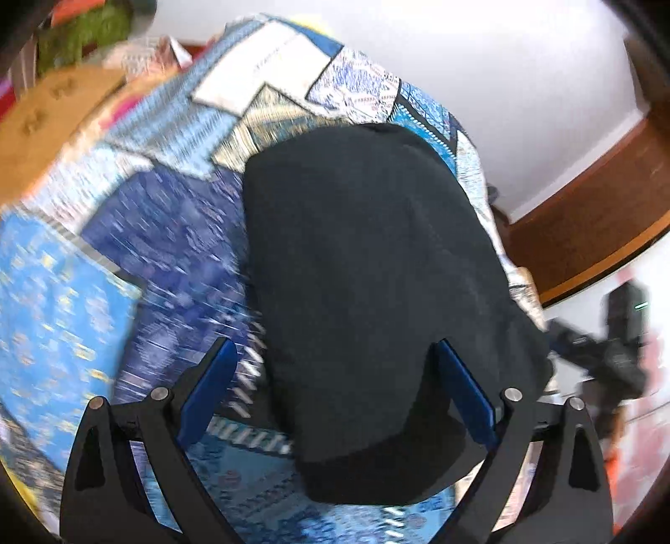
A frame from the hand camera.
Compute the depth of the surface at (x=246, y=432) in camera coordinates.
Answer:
The range from the camera to the surface at (x=246, y=432) is 12.2 cm.
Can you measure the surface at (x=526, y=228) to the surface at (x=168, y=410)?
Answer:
Straight-line distance, the surface at (x=526, y=228) to the surface at (x=168, y=410): 235.6 cm.
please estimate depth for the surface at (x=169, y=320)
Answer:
The distance from the camera to the surface at (x=169, y=320) is 13.7 cm.
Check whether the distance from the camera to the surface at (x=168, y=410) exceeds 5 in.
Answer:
No.
